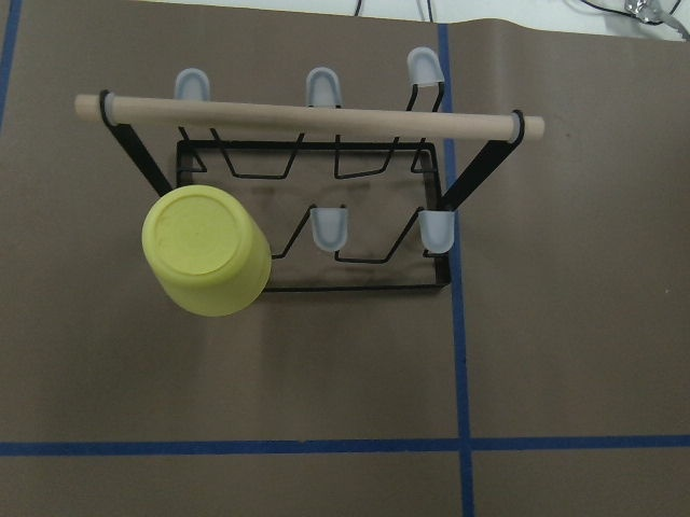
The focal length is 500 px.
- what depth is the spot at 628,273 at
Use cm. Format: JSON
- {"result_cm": 46.0}
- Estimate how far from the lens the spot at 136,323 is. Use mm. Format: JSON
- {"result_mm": 410}
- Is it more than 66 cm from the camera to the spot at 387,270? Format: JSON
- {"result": false}
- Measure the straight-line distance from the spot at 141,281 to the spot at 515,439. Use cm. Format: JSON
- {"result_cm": 34.0}
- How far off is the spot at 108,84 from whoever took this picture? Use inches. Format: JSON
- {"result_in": 17.7}
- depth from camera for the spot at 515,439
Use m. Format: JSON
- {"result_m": 0.420}
